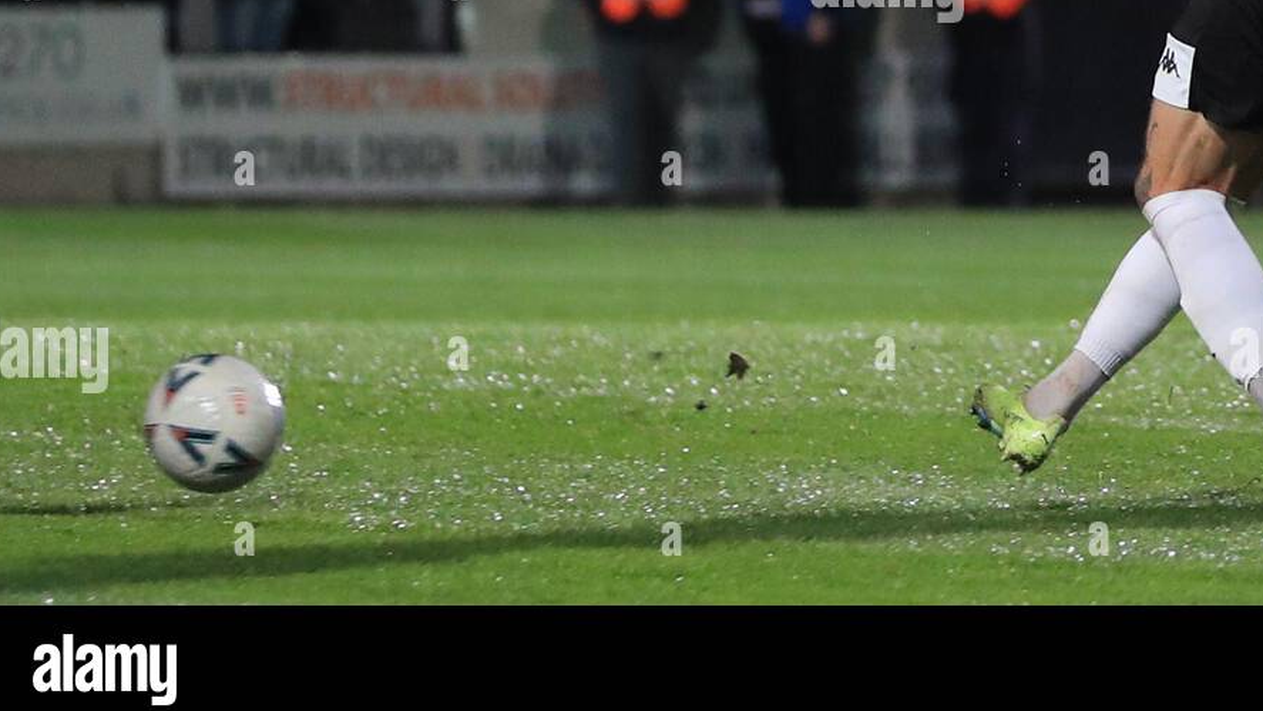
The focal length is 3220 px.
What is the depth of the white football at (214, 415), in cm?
690.2
